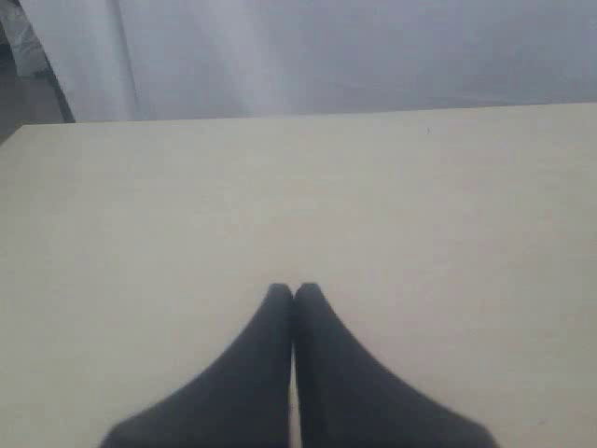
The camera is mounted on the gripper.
Tell me the distance between the camera and the spot at pixel (121, 94).
85.5 cm
Estimate the distance from the camera to the spot at pixel (505, 274).
39.9 cm
Looking at this photo, what's the depth of the spot at pixel (204, 167)?
58.8 cm
Find the distance between the spot at pixel (385, 198) and the camera.
50.9 cm
